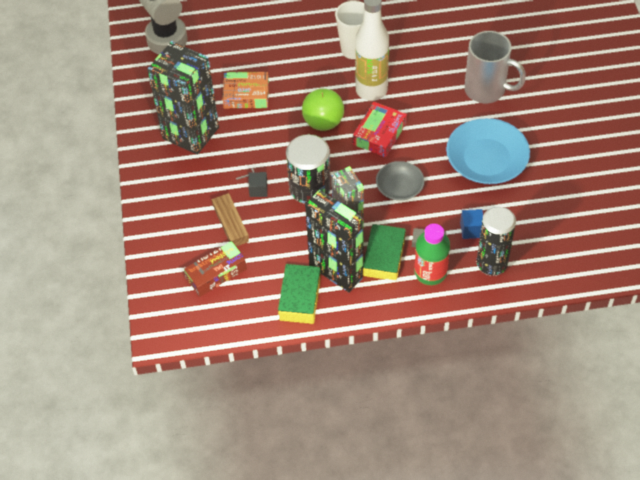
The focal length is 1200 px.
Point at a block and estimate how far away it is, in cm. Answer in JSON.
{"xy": [230, 220], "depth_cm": 206.7}
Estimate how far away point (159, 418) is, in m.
2.593
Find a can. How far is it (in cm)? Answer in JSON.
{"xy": [308, 167], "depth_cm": 201.7}
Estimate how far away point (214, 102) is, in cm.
214.5
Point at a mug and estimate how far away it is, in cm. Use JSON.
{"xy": [490, 67], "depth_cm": 214.1}
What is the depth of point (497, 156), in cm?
214.9
